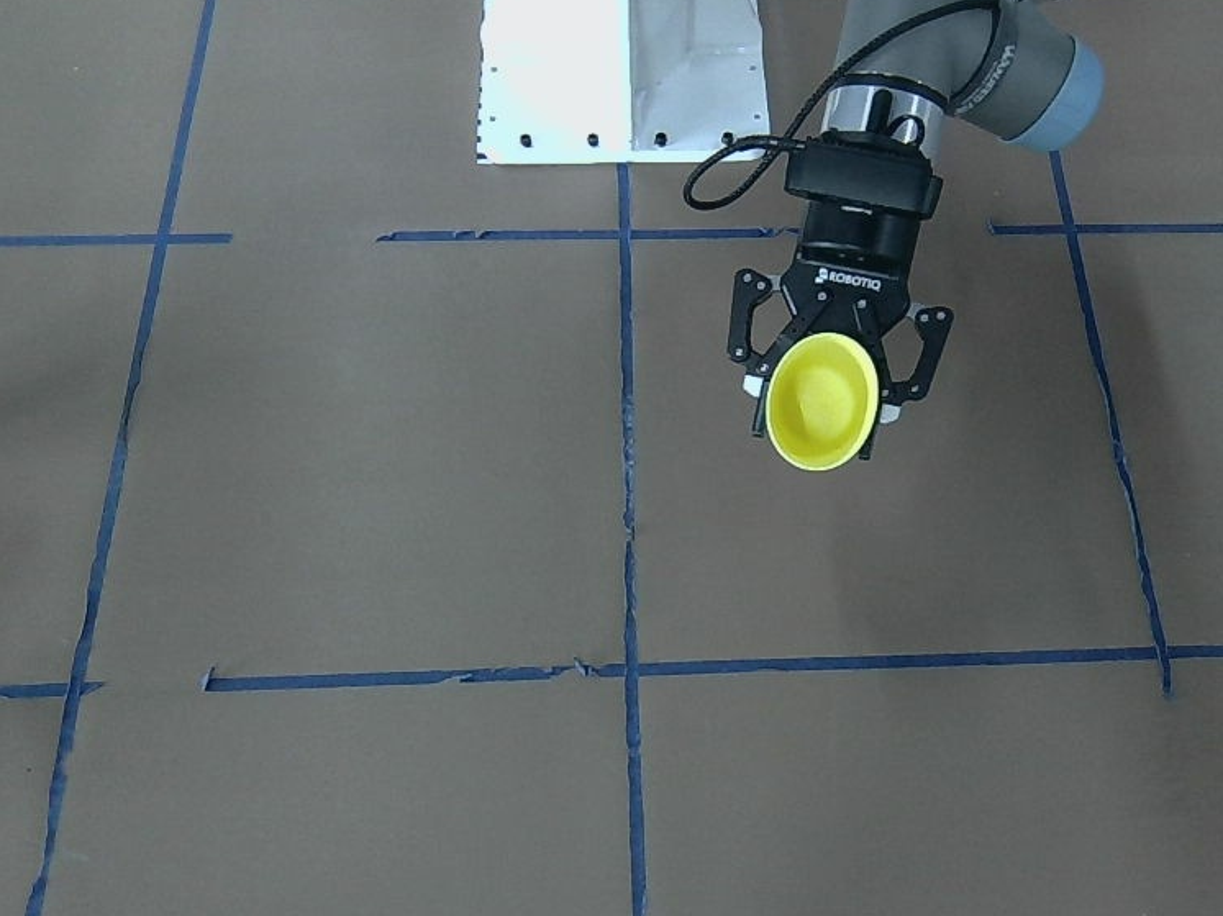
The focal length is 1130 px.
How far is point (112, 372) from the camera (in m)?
0.918
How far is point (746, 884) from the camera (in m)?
0.779
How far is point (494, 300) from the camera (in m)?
0.964
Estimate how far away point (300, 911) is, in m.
0.756
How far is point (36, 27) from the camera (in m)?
1.069
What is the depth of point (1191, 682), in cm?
84.9
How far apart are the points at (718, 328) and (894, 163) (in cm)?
34.3
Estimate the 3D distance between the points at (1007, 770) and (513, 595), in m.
0.384
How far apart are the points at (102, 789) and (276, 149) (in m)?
0.572
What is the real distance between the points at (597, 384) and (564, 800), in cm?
33.9
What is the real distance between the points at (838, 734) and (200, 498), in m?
0.520
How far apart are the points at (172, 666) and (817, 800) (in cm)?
47.5
